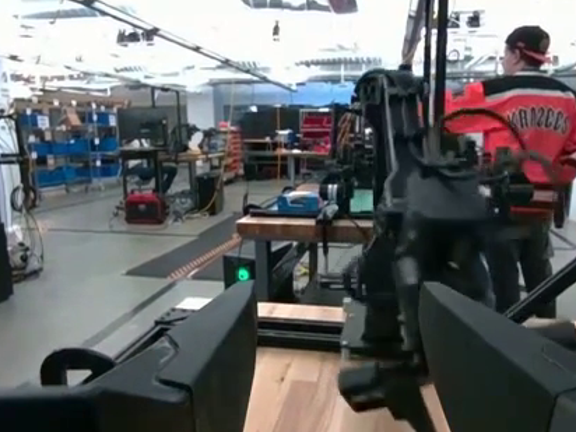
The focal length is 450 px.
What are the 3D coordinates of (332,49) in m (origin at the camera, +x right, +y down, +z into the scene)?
(0.530, -1.977, 5.403)

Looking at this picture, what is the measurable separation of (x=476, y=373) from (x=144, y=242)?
489.9 centimetres

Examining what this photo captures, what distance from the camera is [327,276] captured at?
2738 millimetres

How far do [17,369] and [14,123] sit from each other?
274.3cm

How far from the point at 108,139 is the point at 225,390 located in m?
6.431

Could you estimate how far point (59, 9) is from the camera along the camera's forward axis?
17.316ft

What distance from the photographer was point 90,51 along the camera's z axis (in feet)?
18.471

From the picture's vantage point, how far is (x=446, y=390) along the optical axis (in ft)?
0.292

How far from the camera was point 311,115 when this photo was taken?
5508mm

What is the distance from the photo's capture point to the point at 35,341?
2.610 meters

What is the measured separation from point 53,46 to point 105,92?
28.99 inches

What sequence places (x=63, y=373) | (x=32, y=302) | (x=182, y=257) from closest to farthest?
(x=63, y=373)
(x=32, y=302)
(x=182, y=257)

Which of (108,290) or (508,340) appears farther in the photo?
(108,290)

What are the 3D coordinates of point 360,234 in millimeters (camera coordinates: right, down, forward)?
(270, 69, 1681)

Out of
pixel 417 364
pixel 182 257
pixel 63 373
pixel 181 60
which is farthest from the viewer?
pixel 181 60

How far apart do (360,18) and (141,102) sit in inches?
114.28

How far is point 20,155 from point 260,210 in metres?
3.168

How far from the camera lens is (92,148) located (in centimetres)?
586.7

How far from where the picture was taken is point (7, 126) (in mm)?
4244

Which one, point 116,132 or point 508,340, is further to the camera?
point 116,132

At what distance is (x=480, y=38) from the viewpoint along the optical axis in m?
5.066

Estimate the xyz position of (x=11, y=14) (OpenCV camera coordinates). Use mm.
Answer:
(-3056, -2230, 5171)

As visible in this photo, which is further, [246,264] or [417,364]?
[246,264]
